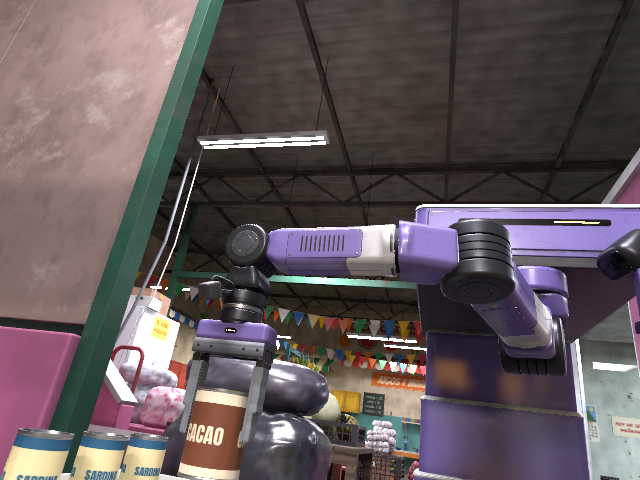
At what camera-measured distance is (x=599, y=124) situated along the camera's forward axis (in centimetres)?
449.8

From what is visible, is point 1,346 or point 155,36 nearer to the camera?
point 1,346

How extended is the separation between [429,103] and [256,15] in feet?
6.323

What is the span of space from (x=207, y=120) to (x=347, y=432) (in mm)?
4241

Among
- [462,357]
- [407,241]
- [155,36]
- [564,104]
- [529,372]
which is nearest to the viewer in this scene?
[407,241]

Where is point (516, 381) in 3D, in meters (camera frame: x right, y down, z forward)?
(0.613, 0.441, 1.350)

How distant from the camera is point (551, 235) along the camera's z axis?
91.2 cm

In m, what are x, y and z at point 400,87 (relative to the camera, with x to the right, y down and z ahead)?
(0.821, -1.556, 4.420)

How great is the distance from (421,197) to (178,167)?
11.656ft

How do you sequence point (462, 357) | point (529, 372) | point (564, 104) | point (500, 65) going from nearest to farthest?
point (529, 372) < point (462, 357) < point (500, 65) < point (564, 104)

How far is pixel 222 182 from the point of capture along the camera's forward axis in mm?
6649

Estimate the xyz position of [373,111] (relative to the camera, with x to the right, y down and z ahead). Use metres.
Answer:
(0.591, -1.419, 4.783)

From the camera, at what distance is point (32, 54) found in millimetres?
1703

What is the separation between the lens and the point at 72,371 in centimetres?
104.5

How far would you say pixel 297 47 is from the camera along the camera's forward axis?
411.7 centimetres

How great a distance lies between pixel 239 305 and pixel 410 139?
481.0 cm

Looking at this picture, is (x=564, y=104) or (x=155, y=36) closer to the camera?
(x=155, y=36)

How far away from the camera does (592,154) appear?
4.954 m

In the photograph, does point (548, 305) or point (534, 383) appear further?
point (534, 383)

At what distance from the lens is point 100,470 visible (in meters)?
0.534

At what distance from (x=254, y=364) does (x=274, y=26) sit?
11.626ft

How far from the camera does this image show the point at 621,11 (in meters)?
3.322

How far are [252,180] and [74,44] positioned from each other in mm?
4834
